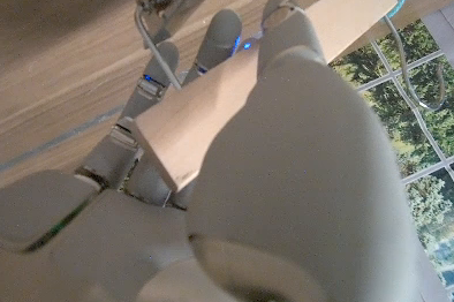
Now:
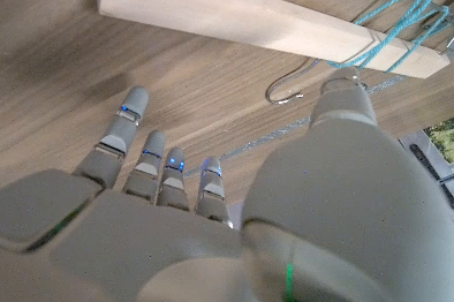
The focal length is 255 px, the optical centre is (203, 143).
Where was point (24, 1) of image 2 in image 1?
out of view
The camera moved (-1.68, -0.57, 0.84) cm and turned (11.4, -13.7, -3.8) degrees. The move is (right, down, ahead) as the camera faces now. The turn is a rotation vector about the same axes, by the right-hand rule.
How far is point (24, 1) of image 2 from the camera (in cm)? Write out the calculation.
In image 1: out of view, so can't triangulate
Depth ≈ 12.0 cm
